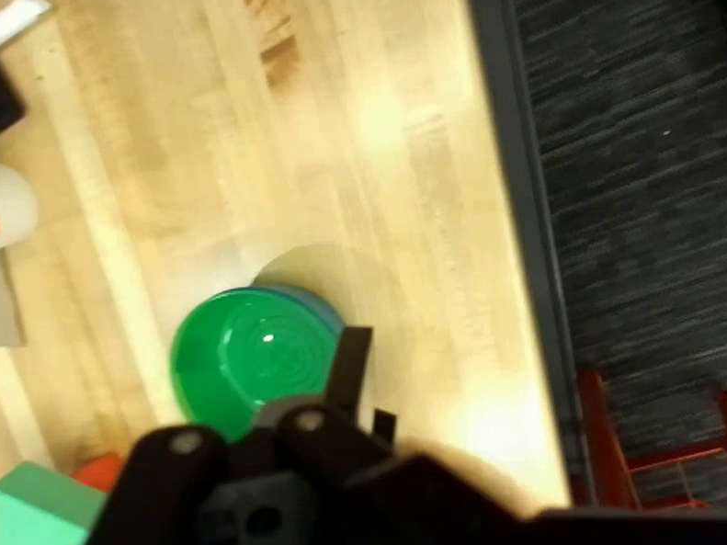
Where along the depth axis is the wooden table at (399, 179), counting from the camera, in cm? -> 42.7 centimeters
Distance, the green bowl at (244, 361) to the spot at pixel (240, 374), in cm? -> 1.0 centimeters
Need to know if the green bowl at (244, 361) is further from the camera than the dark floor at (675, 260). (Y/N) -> N
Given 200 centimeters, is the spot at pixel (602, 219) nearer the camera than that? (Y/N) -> Y
